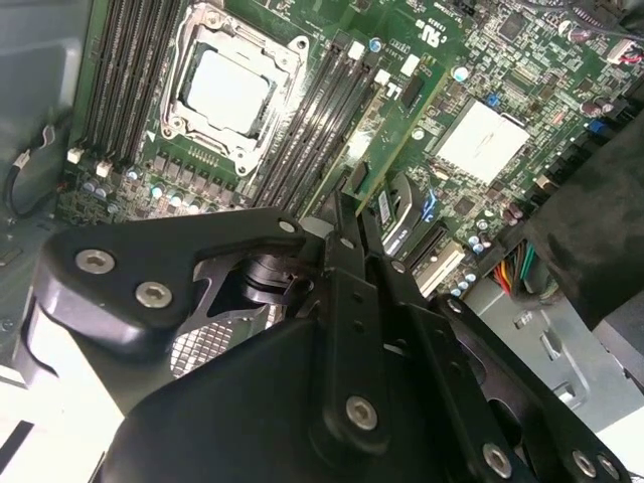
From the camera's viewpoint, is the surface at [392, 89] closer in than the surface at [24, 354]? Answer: no
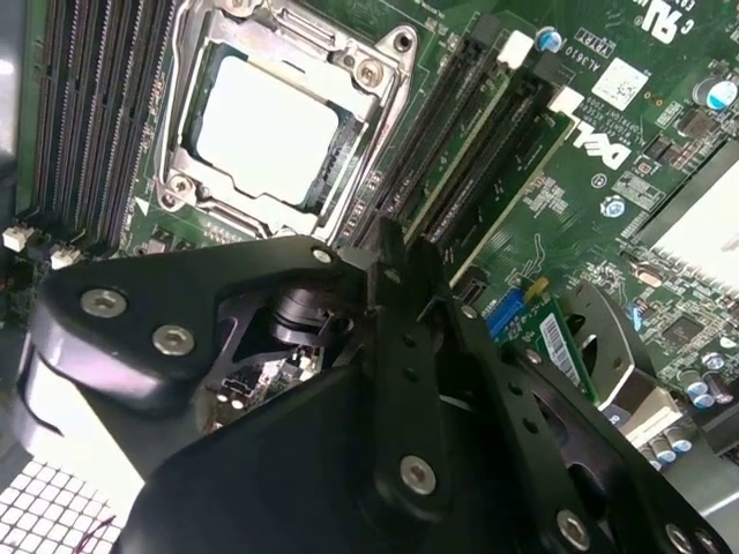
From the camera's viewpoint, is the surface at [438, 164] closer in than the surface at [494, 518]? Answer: no
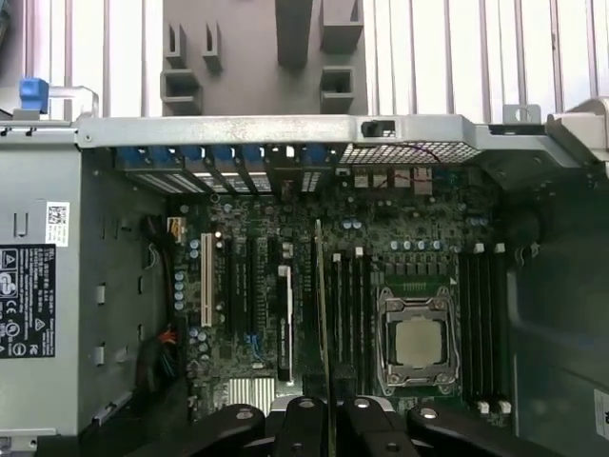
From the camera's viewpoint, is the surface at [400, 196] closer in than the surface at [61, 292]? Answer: no
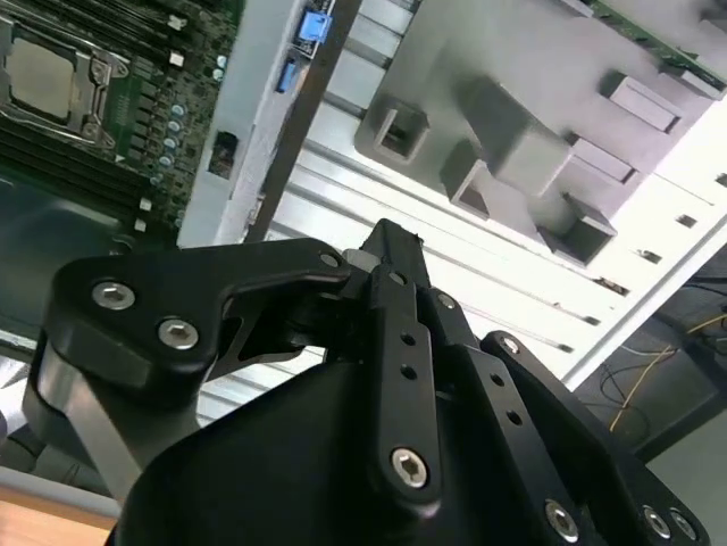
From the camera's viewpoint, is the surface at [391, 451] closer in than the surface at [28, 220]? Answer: yes
